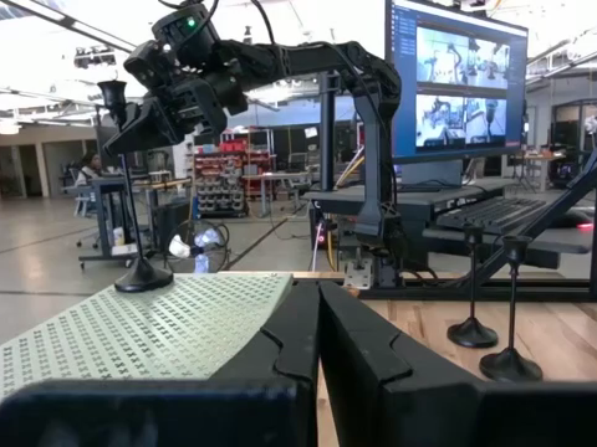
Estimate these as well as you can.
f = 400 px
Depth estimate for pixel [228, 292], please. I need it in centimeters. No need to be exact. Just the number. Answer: 45
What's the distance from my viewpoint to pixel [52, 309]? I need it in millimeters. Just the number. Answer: 2551
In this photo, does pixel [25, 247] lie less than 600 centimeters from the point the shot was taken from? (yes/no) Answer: yes
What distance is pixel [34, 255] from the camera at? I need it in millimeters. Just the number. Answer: 3618
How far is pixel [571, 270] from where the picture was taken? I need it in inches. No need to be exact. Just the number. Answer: 26
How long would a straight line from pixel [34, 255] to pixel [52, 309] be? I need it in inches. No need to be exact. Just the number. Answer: 55
